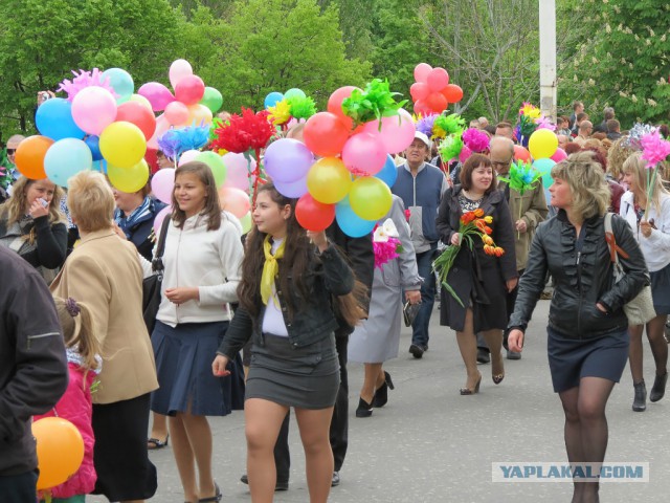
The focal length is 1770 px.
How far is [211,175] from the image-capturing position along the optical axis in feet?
31.9

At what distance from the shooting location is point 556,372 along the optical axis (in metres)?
9.52

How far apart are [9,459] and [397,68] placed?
65.1m

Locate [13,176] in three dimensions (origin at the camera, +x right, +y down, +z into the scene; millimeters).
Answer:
(-3392, -789, 18686)

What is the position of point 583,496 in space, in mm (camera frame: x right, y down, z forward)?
(1297, 1276, 9254)

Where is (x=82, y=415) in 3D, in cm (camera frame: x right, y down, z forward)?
(-106, 69, 744)

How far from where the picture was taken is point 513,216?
18423mm

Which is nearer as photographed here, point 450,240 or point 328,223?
point 328,223

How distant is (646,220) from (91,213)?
593 cm

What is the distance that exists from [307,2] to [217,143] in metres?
50.5

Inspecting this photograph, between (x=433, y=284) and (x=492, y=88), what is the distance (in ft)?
126

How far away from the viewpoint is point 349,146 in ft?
26.8

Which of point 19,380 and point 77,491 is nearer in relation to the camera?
point 19,380

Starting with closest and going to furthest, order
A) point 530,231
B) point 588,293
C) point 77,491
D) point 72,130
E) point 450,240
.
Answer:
point 77,491, point 588,293, point 72,130, point 450,240, point 530,231

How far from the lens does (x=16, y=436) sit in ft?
18.3

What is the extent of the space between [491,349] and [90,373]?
22.9 ft

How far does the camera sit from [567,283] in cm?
953

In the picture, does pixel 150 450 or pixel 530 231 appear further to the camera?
pixel 530 231

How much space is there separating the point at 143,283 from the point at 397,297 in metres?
4.01

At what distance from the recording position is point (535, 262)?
980 centimetres

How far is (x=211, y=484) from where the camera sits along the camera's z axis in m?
9.65

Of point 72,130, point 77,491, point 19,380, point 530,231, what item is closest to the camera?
point 19,380

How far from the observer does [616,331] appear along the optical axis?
369 inches
